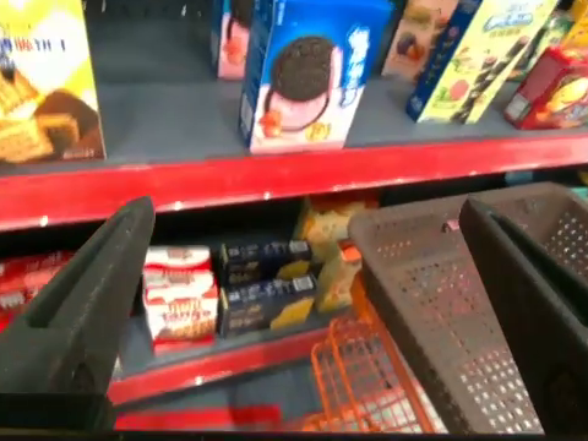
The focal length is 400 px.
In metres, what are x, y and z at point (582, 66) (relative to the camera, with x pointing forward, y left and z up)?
(0.457, -0.324, 0.173)

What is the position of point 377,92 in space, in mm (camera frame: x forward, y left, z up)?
(516, -107, 164)

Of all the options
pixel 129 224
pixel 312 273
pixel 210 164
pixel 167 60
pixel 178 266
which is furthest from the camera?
pixel 312 273

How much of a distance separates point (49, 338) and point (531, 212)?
2.130 ft

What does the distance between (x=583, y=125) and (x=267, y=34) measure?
47.0cm

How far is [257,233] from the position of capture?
2.677 feet

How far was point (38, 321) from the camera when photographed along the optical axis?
0.075 metres

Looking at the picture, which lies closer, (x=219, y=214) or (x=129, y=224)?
(x=129, y=224)

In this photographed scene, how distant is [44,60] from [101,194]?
11.3 centimetres

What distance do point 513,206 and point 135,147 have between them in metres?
0.498

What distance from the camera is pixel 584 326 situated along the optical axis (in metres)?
0.082

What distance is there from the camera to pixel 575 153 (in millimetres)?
560

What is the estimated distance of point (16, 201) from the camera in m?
0.308

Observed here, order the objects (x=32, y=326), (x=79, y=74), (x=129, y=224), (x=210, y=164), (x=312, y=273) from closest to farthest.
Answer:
(x=32, y=326) → (x=129, y=224) → (x=79, y=74) → (x=210, y=164) → (x=312, y=273)

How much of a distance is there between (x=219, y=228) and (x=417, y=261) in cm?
40.5

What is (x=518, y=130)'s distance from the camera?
509 mm

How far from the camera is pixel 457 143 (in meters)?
0.472

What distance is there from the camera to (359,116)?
0.462 m

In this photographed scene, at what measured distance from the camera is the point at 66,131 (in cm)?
29.8

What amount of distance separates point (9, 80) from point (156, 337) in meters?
0.458

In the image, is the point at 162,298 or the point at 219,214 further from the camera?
the point at 219,214

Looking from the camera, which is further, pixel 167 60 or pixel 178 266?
pixel 178 266

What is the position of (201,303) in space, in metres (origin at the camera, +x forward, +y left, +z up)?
(0.593, 0.138, -0.123)
